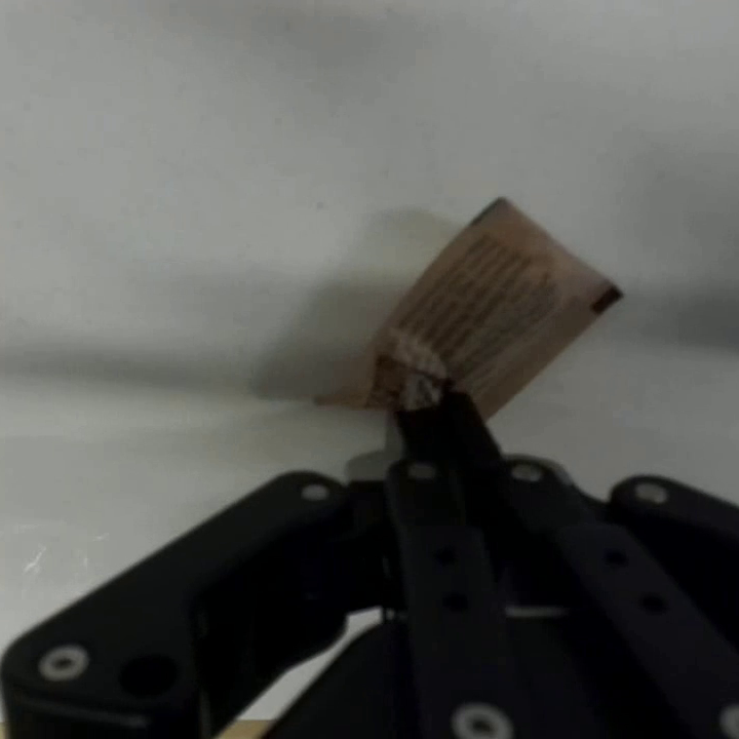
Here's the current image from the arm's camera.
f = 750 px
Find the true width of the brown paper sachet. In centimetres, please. 4.8
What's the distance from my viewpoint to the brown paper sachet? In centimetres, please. 15.5
